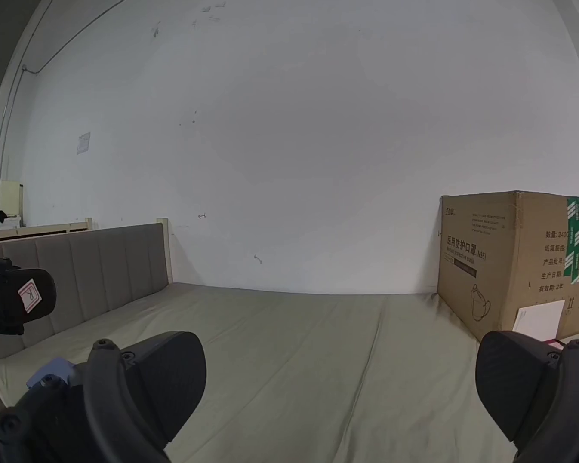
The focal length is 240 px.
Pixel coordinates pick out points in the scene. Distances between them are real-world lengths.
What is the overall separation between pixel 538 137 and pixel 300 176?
4.622 feet

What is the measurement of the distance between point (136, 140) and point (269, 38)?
108.6 centimetres

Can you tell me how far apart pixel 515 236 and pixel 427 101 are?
34.29 inches

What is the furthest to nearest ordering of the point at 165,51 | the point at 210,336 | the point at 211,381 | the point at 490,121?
the point at 165,51 → the point at 490,121 → the point at 210,336 → the point at 211,381

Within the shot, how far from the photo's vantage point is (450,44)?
2.890ft

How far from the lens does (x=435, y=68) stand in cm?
93.6

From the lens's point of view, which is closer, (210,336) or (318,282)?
(210,336)

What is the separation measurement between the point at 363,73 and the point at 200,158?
3.268 ft

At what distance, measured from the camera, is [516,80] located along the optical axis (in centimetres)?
78.5

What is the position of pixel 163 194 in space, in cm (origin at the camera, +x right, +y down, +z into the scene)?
(-78.1, -21.1, 138.6)

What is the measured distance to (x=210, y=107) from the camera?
1.263 meters

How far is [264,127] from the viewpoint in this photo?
3.924 ft

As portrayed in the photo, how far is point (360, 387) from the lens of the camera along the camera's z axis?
19.64 inches

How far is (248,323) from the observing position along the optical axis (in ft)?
2.913

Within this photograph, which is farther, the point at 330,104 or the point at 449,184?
the point at 330,104

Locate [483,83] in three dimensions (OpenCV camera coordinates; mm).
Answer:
(1017, -824, 864)

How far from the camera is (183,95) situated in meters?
1.308

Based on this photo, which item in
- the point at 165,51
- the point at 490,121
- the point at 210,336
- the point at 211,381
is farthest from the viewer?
the point at 165,51

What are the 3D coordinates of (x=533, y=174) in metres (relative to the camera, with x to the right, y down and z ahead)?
(1.307, -0.306, 0.837)

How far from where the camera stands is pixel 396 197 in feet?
3.533

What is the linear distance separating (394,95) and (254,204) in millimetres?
909

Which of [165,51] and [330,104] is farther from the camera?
[165,51]

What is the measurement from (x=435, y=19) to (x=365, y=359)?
5.754ft
